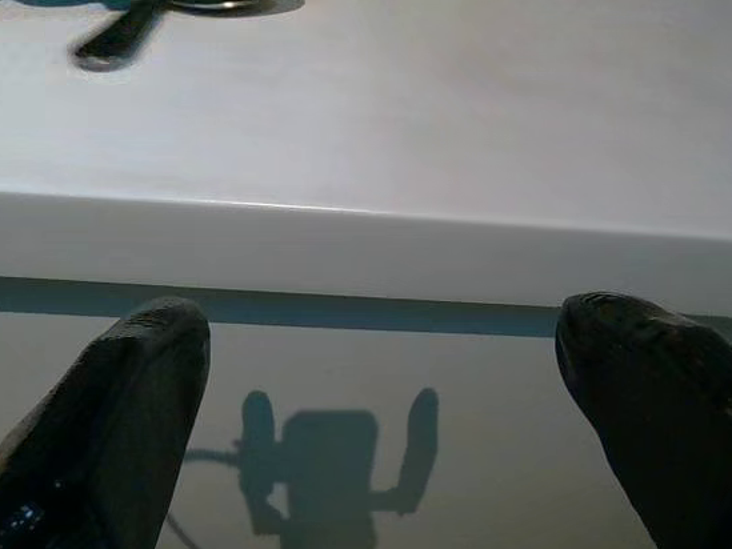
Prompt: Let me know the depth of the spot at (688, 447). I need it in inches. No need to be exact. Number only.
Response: 3

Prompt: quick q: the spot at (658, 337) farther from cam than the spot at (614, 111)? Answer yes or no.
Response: No

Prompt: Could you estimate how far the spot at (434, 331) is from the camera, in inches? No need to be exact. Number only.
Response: 8

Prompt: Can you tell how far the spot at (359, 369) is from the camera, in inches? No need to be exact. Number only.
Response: 9

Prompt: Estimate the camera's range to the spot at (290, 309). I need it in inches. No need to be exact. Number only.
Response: 8

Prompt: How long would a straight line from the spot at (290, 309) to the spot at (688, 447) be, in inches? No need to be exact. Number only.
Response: 6

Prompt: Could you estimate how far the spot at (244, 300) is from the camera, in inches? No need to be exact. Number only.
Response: 8

